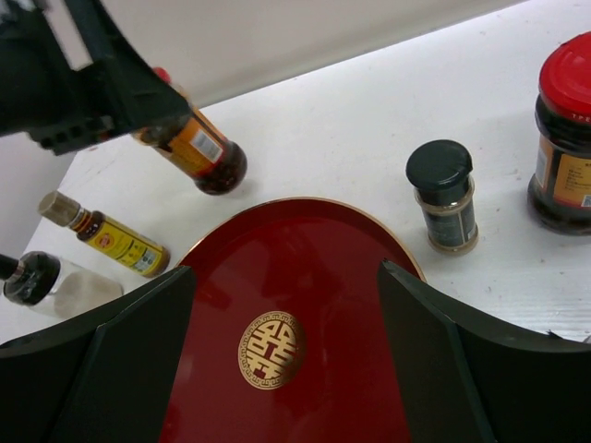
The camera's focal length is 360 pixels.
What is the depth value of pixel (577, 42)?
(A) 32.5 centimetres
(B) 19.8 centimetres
(B) 19.8 centimetres
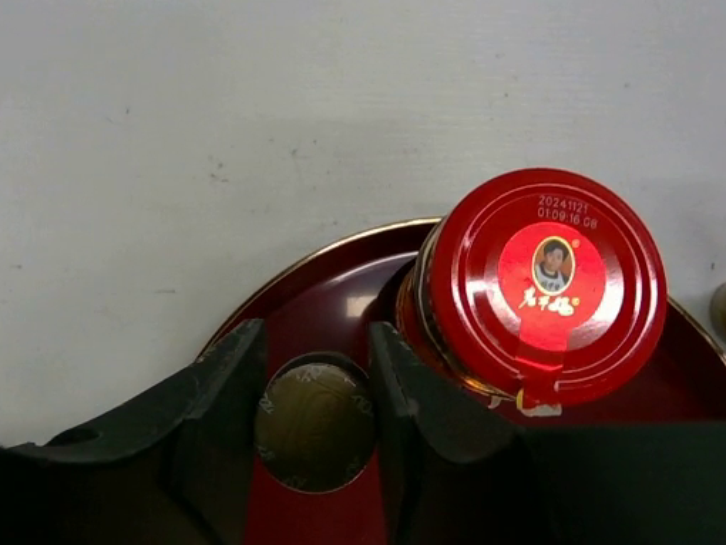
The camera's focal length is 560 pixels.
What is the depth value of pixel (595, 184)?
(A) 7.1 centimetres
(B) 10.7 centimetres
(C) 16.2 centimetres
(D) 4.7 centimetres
(C) 16.2 centimetres
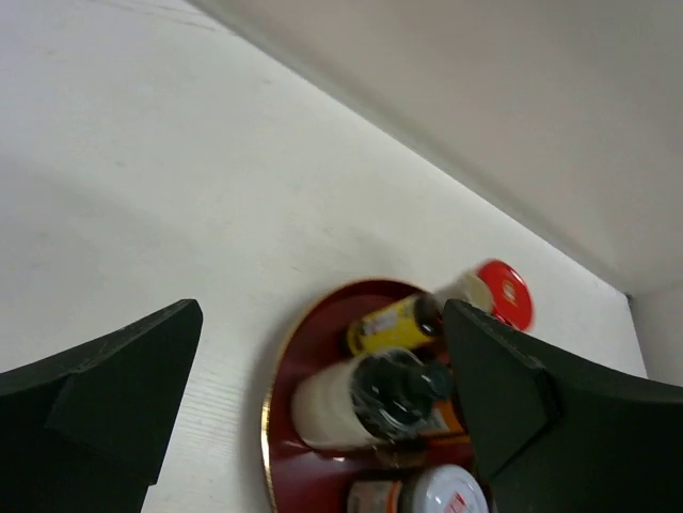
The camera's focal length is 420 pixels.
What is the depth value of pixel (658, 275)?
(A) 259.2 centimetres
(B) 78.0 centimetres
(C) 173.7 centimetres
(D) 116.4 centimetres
(B) 78.0 centimetres
